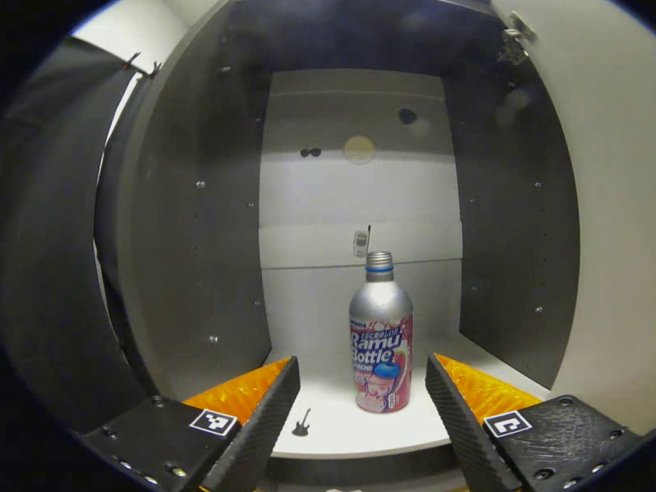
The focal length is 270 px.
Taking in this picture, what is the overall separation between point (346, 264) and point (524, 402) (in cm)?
35.2

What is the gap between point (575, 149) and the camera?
14.2cm

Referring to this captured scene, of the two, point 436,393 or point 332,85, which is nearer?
point 436,393

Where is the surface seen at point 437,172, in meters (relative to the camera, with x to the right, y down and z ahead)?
(0.187, -0.147, 0.413)

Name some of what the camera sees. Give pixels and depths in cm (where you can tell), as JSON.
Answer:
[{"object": "cabinet", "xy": [193, 218], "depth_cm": 20.8}, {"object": "opened door", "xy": [653, 218]}, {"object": "silver bottle", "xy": [380, 341], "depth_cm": 22.0}]

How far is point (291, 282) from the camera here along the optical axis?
0.417 meters

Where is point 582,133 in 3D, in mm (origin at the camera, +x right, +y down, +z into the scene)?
(219, -118, 128)

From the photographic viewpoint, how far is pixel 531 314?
0.755 ft

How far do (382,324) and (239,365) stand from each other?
179 mm

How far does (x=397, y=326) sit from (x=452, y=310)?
9.82 inches

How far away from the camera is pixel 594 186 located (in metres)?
0.129

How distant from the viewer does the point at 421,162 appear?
1.361 ft

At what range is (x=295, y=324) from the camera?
42.1 centimetres

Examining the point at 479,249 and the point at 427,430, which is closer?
the point at 427,430

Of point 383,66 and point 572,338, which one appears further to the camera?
point 383,66

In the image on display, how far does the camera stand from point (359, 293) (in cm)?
24.2

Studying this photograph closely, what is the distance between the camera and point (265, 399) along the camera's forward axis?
95 mm

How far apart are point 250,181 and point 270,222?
0.083 meters
